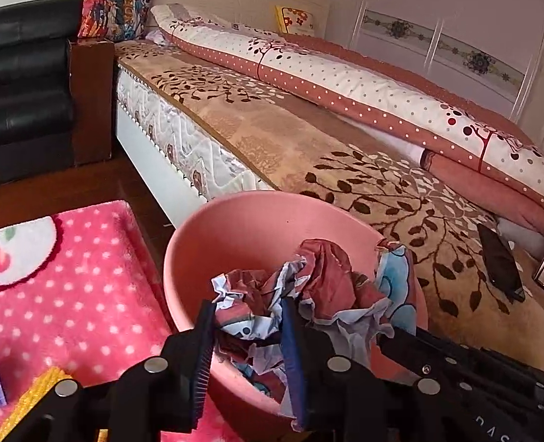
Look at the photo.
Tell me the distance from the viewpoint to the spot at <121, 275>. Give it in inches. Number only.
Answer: 8.5
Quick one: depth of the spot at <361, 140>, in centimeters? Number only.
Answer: 57.5
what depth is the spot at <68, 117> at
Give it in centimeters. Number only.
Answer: 94.6
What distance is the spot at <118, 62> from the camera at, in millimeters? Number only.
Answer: 982
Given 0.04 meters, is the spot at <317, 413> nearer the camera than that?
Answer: Nope.
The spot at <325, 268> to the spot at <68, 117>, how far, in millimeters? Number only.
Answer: 1231
